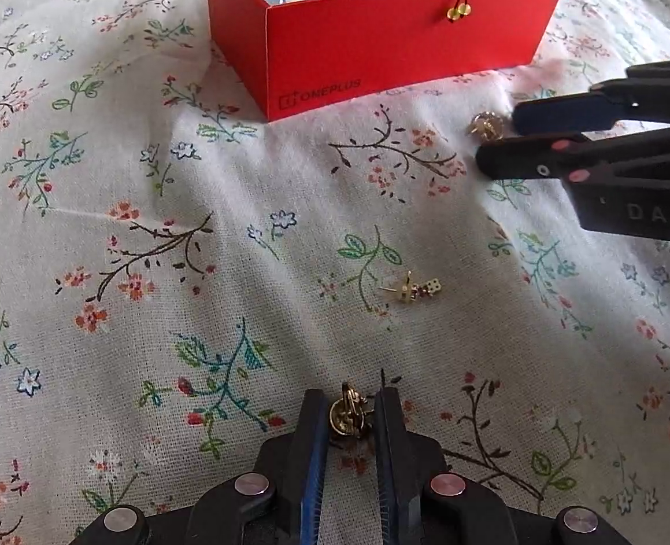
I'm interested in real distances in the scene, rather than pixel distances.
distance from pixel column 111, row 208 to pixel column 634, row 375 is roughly 20.7 centimetres
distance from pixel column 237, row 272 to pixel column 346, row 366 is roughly 4.6 centimetres
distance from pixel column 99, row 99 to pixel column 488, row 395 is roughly 20.9 centimetres
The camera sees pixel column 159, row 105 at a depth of 16.6 centimetres.
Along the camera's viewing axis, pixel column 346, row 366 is 12.6 centimetres out.
